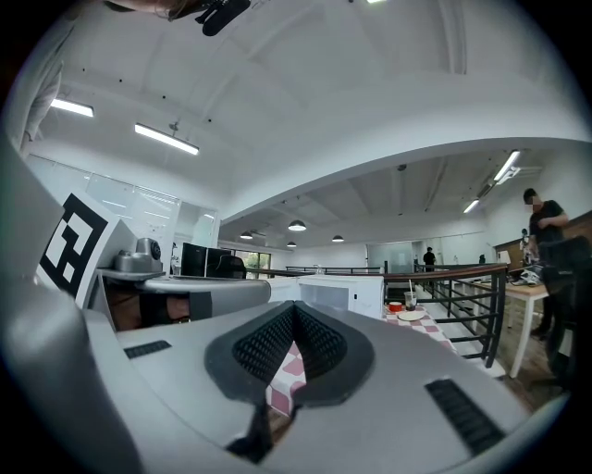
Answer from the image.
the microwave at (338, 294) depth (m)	0.85
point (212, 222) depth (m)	3.34
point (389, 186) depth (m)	3.64
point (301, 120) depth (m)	2.17
